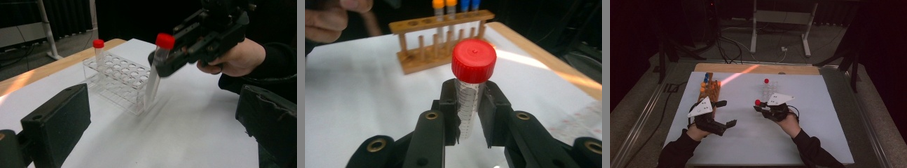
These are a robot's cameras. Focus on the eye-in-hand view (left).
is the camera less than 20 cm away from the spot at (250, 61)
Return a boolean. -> False
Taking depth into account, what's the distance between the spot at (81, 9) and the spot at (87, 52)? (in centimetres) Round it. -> 206 cm.
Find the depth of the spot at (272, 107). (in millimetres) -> 68 mm.
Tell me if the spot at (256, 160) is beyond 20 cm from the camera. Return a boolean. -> True
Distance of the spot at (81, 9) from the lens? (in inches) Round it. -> 87 in.
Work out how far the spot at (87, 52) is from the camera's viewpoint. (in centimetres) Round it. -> 58 cm.
